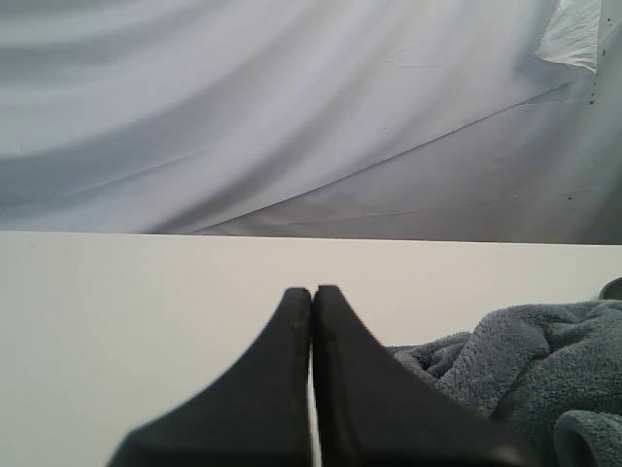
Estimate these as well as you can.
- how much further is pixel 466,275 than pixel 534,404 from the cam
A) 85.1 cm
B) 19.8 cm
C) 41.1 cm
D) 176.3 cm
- B
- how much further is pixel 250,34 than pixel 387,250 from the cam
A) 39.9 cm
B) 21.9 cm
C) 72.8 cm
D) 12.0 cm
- B
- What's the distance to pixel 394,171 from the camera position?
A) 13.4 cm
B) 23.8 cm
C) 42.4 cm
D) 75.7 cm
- D
